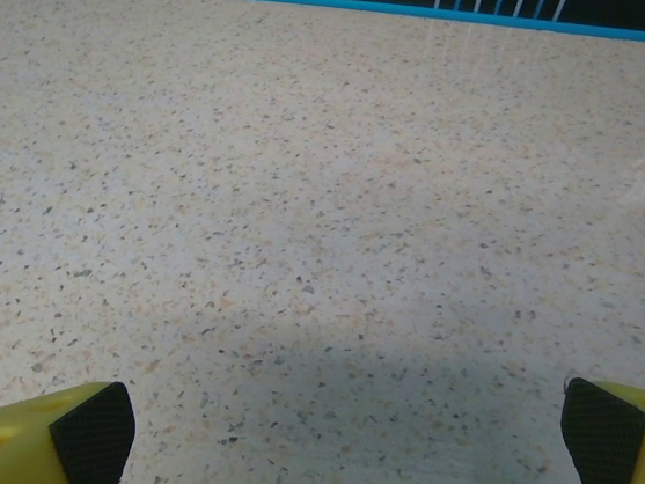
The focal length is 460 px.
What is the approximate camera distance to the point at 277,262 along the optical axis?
0.701 ft

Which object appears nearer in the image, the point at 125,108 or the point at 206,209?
the point at 206,209

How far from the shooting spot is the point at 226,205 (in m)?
0.234

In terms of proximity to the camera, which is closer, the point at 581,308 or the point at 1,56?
the point at 581,308

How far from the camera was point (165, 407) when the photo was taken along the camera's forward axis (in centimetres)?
17.1

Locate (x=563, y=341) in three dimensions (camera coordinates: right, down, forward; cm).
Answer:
(10.5, 4.3, 19.3)

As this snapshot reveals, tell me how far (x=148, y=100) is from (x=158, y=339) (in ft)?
0.551

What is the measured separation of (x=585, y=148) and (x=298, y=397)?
0.230 metres

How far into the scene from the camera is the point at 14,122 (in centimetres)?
26.9

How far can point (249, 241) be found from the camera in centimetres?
22.1

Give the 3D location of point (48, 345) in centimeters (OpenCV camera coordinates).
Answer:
(-10.9, 4.1, 18.5)

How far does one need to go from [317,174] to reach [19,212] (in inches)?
5.90

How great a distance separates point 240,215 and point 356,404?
10.9 centimetres

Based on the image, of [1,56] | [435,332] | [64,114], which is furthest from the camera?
[1,56]

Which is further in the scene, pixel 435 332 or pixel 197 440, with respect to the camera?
pixel 435 332

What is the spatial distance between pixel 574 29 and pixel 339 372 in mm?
372

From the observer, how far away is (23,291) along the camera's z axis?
0.655 feet

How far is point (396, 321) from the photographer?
196 millimetres

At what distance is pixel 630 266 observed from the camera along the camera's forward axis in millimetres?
218

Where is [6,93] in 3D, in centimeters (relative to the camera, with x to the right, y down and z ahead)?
(-19.6, -9.2, 28.6)

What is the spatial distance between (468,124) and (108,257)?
8.62 inches

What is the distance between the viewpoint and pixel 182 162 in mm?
253

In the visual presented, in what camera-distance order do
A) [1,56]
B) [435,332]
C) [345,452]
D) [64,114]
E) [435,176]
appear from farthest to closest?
[1,56] → [64,114] → [435,176] → [435,332] → [345,452]
